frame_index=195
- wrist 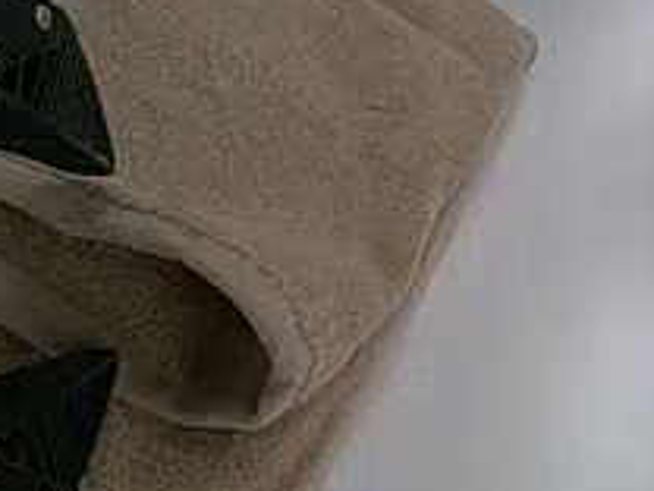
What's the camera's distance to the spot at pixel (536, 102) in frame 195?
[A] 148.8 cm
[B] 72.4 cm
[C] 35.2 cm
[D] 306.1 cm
C
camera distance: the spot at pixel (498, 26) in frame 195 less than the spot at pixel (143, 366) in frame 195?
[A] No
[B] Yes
A
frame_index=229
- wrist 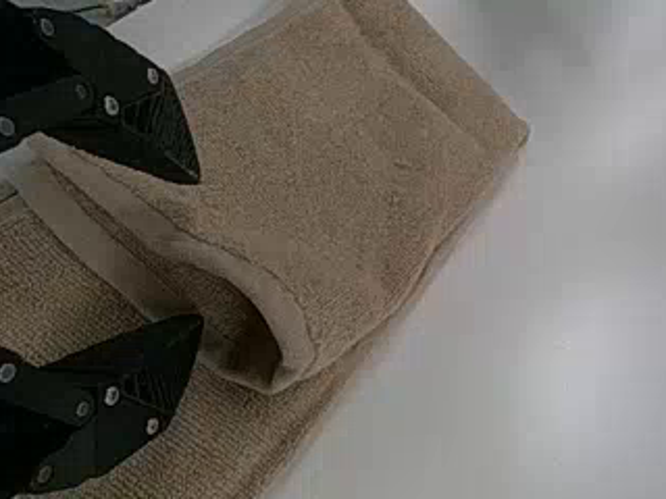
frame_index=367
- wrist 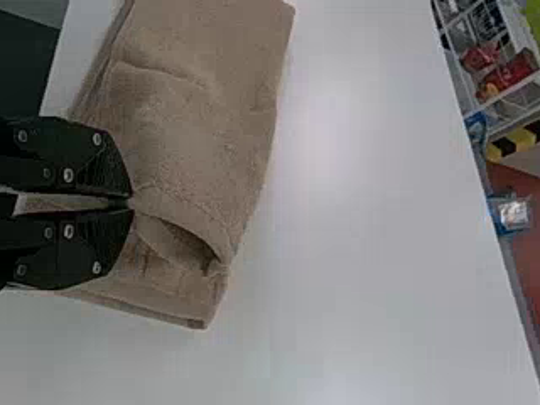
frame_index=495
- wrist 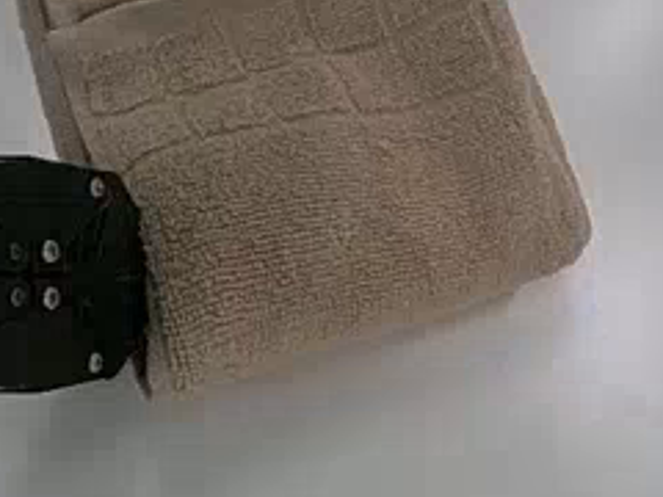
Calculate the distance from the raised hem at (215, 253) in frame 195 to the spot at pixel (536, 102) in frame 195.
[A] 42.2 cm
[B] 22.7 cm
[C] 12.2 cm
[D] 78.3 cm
B
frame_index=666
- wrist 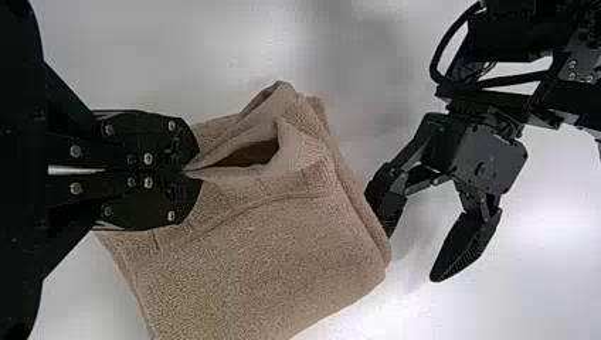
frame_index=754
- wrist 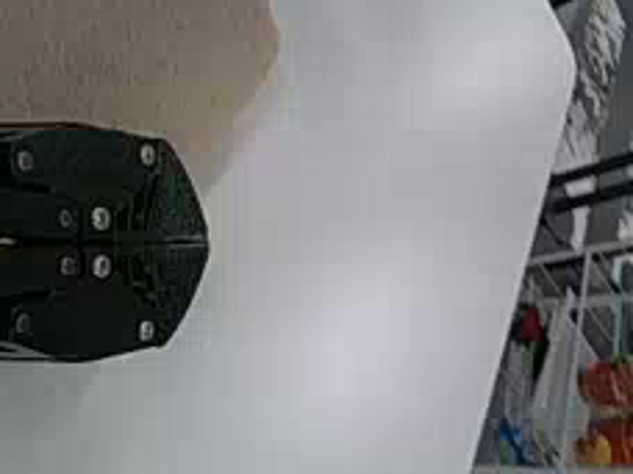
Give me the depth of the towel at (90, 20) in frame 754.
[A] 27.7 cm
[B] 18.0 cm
A
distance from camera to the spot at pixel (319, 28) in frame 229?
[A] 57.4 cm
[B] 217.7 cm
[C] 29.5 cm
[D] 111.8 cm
C
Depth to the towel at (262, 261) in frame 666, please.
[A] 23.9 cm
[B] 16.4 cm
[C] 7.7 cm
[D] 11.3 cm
A
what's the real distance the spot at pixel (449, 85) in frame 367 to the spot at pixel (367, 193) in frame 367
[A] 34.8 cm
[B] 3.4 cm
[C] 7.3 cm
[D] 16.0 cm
A
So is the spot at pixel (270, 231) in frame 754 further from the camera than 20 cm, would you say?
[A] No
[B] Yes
B
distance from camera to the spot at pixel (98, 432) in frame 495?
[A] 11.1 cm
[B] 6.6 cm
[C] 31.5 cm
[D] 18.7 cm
D
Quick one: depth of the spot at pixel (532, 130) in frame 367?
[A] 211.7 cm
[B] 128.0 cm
A
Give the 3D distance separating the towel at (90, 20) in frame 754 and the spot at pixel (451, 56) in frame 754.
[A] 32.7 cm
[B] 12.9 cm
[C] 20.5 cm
A
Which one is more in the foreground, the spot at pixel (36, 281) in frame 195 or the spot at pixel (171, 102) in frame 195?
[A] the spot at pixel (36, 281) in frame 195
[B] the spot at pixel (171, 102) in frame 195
A
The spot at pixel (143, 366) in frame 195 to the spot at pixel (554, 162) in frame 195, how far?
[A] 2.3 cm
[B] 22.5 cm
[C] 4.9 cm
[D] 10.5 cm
B
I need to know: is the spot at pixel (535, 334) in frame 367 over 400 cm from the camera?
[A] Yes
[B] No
B
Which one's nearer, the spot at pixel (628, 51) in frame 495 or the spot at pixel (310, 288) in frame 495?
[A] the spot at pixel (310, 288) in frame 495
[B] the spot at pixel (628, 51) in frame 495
A
